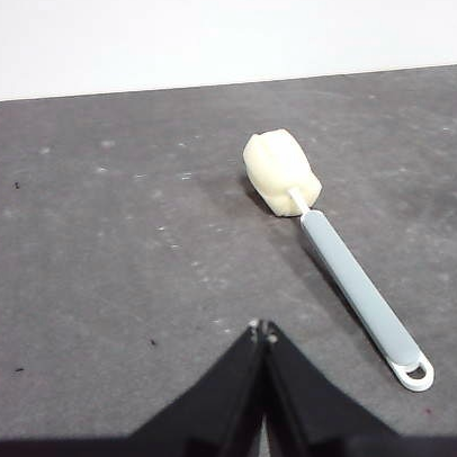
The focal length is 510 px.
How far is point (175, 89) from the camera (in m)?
0.76
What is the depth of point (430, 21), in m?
0.88
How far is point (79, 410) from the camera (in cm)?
26.2
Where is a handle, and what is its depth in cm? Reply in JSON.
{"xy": [395, 342], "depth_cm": 29.3}
